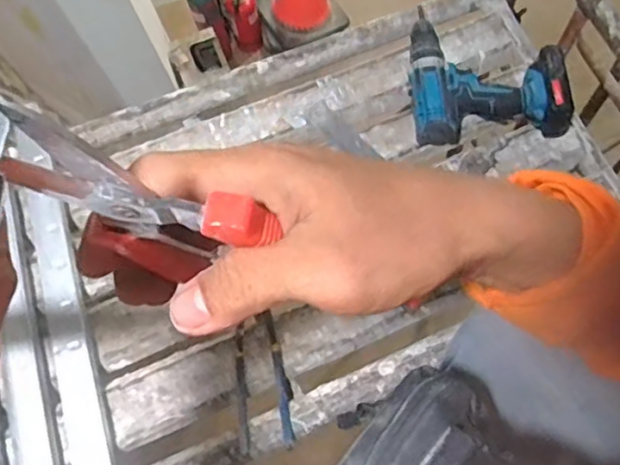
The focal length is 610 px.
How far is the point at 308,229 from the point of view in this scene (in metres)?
0.214

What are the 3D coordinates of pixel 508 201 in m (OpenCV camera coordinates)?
(0.080, -0.013, 0.241)

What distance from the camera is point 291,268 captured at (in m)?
0.207

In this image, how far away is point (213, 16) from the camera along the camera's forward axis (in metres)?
2.563

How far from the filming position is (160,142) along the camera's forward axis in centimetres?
87.7

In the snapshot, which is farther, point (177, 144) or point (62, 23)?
point (62, 23)

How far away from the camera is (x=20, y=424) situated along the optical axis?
0.747 meters

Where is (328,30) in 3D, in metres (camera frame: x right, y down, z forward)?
(0.084, -0.919, 2.699)

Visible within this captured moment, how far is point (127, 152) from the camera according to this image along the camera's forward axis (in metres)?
0.871

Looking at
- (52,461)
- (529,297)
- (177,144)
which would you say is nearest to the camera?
(529,297)

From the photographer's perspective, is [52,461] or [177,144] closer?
[52,461]

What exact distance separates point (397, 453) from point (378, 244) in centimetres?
14.3

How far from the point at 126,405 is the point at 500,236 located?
636mm

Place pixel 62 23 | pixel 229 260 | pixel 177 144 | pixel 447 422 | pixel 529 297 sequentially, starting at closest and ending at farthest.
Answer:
pixel 229 260 < pixel 529 297 < pixel 447 422 < pixel 177 144 < pixel 62 23

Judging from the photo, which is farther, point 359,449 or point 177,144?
point 177,144

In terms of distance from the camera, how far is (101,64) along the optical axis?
1.938 meters

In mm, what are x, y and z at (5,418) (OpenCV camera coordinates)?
(-342, 206, 763)

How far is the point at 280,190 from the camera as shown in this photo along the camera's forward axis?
0.707ft

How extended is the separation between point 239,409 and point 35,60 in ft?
5.188

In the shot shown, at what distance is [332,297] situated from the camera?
206mm

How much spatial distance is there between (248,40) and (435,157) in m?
2.001

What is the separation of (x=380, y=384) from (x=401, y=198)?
55.4cm

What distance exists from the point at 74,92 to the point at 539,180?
203.8cm
